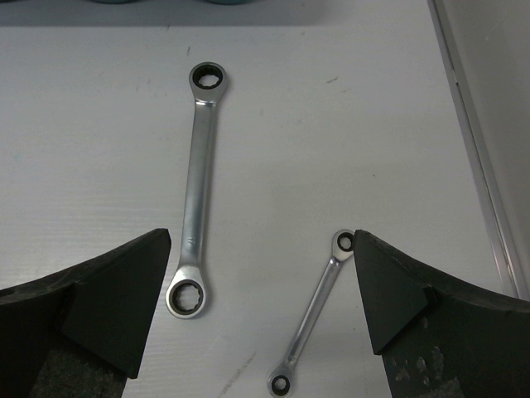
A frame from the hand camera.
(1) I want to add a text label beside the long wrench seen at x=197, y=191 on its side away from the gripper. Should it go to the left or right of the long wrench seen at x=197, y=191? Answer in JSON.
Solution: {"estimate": "left"}
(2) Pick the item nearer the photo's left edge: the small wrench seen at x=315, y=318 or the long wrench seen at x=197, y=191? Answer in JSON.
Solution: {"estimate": "the long wrench"}
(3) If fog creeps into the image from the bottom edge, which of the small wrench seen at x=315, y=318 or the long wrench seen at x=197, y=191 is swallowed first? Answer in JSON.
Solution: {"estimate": "the small wrench"}
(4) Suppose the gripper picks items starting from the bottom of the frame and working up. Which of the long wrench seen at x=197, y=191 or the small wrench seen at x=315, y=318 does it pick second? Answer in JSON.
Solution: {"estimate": "the long wrench"}
